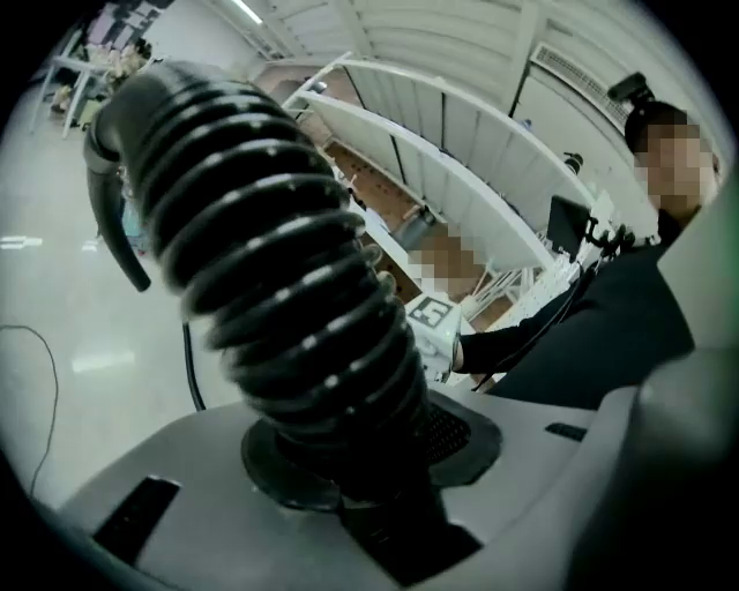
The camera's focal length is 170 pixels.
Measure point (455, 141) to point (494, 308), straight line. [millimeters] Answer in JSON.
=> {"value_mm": 1239}
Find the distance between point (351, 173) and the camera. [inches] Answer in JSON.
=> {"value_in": 55.8}
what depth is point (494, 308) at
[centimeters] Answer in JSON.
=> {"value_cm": 112.0}
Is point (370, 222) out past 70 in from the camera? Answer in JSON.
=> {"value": false}
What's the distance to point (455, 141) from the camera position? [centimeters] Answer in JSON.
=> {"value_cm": 91.4}
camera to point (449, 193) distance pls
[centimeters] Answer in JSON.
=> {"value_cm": 82.6}
